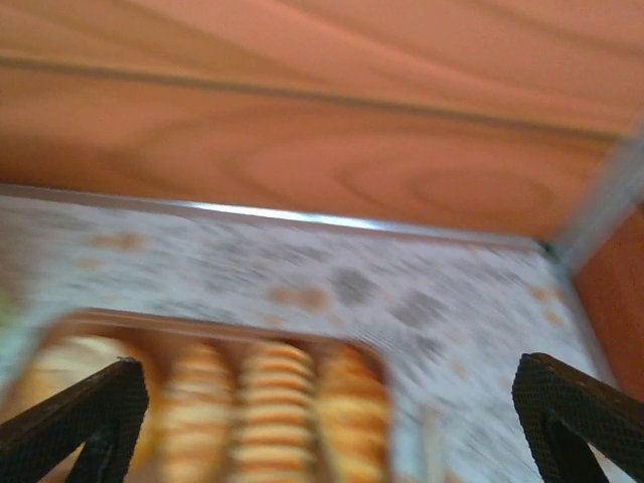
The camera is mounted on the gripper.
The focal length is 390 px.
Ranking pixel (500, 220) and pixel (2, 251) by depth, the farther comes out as pixel (500, 220).
